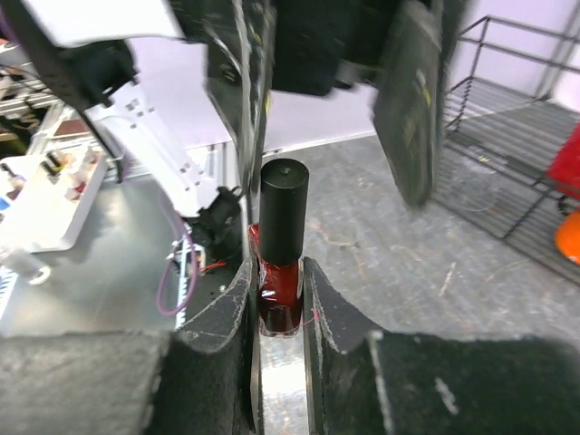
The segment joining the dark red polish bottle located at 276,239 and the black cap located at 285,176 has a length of 2.2 centimetres.
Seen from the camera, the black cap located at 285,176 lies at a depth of 10.2 centimetres.
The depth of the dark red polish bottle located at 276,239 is 11.3 centimetres.
